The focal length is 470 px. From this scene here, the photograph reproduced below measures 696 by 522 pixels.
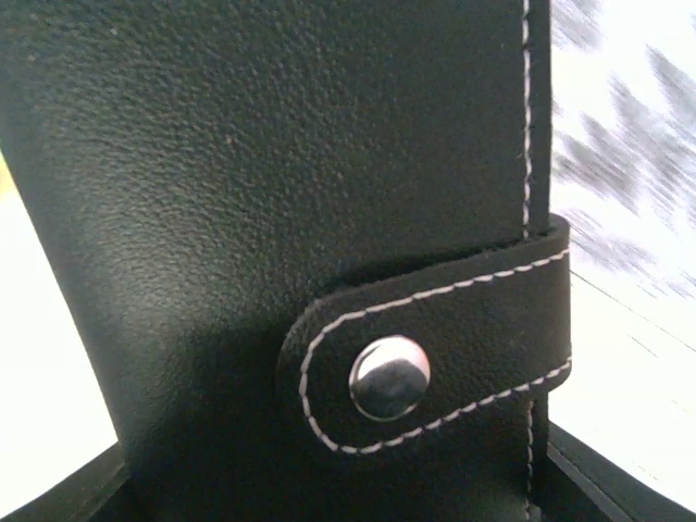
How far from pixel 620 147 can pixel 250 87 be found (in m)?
0.191

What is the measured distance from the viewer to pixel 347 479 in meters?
0.061

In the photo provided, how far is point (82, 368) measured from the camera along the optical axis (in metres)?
0.261

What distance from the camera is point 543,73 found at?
0.201 feet

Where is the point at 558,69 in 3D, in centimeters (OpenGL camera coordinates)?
(9.3, 8.4, -20.6)

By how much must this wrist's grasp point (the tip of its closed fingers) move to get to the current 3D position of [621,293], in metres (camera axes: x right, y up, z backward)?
(0.109, 0.022, -0.093)

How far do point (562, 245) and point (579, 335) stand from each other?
14.3 cm

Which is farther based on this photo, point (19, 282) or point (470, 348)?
point (19, 282)

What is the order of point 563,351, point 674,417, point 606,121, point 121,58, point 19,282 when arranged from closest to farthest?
point 121,58
point 563,351
point 674,417
point 606,121
point 19,282

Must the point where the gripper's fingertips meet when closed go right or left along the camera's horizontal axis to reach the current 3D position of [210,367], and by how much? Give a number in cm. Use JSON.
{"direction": "left", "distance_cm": 1.7}

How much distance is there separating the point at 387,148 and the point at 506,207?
0.019 metres

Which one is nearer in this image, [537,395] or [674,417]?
[537,395]

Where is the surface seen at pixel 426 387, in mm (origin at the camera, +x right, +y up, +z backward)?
(10, -17, -61)

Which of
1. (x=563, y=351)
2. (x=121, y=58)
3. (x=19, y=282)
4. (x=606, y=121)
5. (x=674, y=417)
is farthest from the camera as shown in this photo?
(x=19, y=282)

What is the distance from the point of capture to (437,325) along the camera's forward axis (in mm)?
61

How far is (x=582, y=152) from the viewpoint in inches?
7.82

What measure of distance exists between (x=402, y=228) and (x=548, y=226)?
0.074 feet

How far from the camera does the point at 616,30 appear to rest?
0.659ft

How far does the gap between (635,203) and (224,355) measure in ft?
0.628

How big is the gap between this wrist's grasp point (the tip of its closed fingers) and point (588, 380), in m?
0.134

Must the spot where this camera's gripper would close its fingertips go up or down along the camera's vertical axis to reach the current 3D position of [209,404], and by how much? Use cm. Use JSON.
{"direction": "up", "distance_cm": 1.7}

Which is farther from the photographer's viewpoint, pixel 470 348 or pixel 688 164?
pixel 688 164

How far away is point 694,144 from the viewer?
187mm

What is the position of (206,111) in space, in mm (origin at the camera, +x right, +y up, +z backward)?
(-16, 16, -51)

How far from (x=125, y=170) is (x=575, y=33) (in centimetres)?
21.8

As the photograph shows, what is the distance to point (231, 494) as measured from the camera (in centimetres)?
6.0

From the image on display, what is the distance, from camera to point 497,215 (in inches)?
2.47
